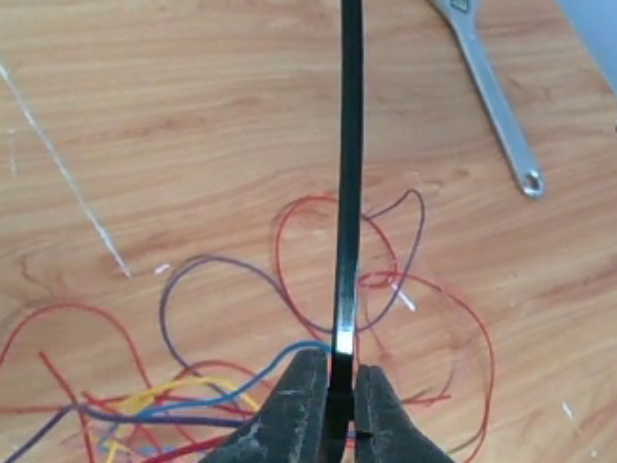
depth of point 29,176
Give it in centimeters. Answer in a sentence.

In camera coordinates, point 29,176 has a depth of 40.5 cm.

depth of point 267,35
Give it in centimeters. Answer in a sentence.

In camera coordinates, point 267,35 has a depth of 54.5 cm.

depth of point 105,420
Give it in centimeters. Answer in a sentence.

In camera coordinates, point 105,420 has a depth of 35.6 cm.

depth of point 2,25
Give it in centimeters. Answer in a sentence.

In camera coordinates, point 2,25 has a depth of 44.6 cm.

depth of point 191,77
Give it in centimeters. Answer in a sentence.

In camera coordinates, point 191,77 has a depth of 49.2 cm.

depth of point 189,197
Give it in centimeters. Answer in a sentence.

In camera coordinates, point 189,197 has a depth of 44.4 cm.

